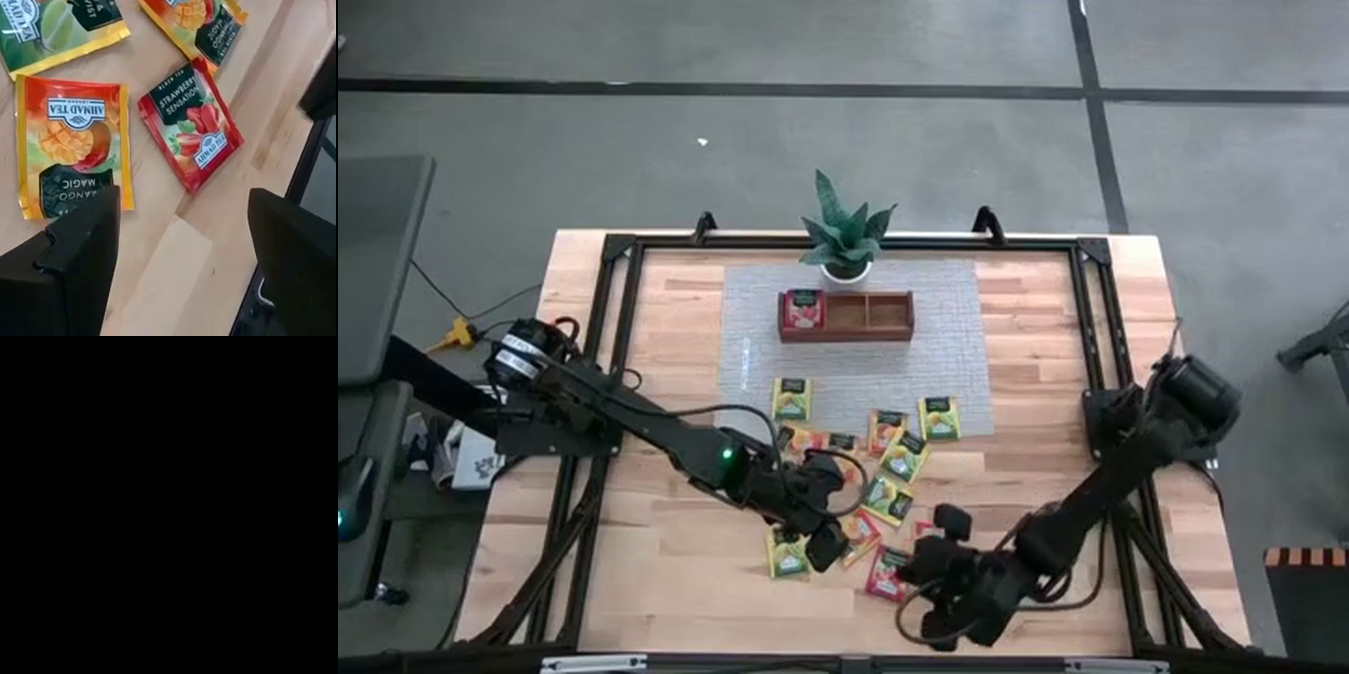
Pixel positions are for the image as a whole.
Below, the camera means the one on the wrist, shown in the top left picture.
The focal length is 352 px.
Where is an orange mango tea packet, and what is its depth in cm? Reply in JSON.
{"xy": [72, 142], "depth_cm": 19.5}
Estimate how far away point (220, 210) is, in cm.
26.1
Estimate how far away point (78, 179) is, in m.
0.20
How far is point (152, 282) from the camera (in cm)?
22.7
